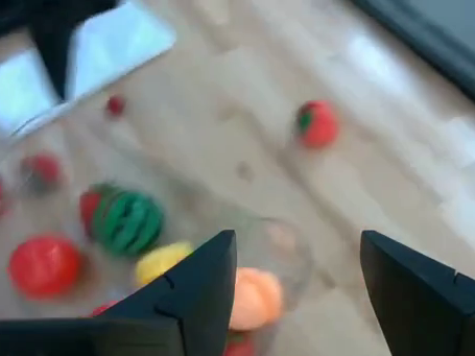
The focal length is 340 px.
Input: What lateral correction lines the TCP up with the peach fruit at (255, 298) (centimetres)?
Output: To line the gripper up with the peach fruit at (255, 298), it needs to move 2.7 centimetres to the left.
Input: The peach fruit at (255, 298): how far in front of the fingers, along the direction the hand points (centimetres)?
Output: Moving straight along its axis, the tool tip reaches the level of the peach fruit at (255, 298) after 12.4 centimetres.
